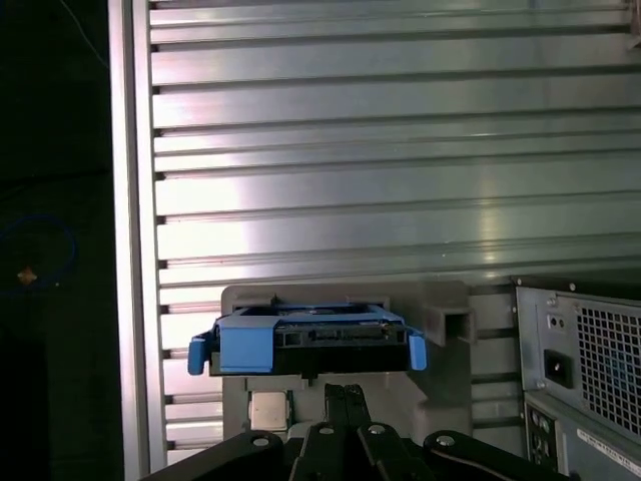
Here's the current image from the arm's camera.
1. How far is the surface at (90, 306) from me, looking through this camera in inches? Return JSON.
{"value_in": 44.8}
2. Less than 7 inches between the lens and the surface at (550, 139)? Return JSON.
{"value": false}
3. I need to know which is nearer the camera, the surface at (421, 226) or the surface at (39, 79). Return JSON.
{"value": "surface at (421, 226)"}
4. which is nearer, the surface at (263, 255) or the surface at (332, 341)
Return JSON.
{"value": "surface at (332, 341)"}
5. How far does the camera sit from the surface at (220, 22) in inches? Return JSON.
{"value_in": 14.2}
